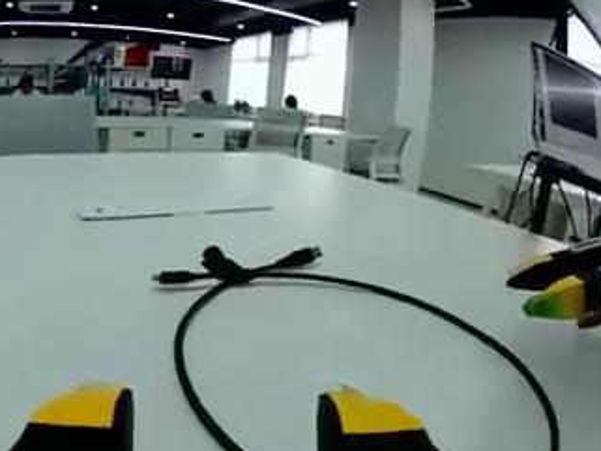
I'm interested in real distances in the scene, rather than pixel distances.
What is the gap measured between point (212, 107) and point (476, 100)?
3495 millimetres

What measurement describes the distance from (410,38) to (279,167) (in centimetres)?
391.2

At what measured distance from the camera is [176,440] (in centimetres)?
17.0

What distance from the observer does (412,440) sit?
0.270 ft

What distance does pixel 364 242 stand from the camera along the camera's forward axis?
0.521 m

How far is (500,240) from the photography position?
24.34 inches

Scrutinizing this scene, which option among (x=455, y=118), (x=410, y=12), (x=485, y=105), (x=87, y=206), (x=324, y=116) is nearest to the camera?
(x=87, y=206)

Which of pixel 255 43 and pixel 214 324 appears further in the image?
pixel 255 43

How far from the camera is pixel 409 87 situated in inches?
167.77

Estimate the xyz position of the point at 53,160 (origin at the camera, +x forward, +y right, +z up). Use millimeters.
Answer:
(805, -590, 156)

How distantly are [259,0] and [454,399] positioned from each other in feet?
20.386

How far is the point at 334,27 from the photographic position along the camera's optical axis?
19.008ft

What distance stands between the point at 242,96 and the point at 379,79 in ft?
8.587

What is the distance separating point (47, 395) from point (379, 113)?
14.938 ft

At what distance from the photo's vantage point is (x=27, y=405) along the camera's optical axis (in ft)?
0.520

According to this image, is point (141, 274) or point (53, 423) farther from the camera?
point (141, 274)

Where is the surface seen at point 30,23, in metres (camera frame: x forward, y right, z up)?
(4.478, -4.066, 3.196)

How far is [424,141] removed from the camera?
4.702m

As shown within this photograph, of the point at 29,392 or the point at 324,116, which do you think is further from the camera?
the point at 324,116

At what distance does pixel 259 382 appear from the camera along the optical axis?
0.752 feet

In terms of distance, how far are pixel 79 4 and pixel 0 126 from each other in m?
5.680

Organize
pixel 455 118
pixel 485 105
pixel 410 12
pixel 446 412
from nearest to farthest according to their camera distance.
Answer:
pixel 446 412 < pixel 410 12 < pixel 485 105 < pixel 455 118

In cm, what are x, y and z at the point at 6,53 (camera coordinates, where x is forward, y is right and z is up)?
(442.6, -445.6, 270.9)
